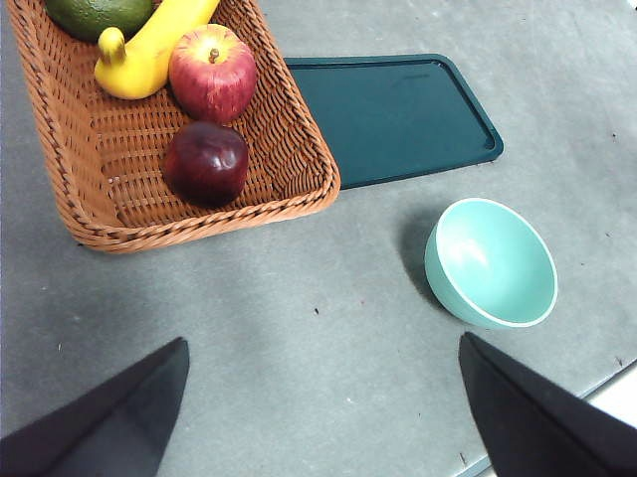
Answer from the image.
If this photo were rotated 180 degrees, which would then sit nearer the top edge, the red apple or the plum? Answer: the plum
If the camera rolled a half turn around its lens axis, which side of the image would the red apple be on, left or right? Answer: right
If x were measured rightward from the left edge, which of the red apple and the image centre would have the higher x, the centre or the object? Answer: the centre
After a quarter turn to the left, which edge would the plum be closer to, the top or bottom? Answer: bottom
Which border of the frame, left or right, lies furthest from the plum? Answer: right
